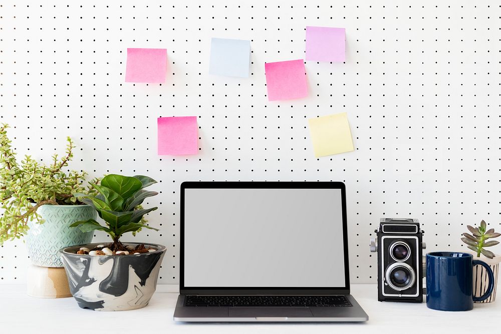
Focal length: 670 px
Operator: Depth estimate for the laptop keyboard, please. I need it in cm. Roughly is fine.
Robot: 112
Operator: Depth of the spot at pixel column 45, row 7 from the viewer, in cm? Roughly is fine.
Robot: 129
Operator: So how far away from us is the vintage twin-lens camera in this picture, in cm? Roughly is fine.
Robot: 117
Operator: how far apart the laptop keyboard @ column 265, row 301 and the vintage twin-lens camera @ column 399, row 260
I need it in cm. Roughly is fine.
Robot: 25
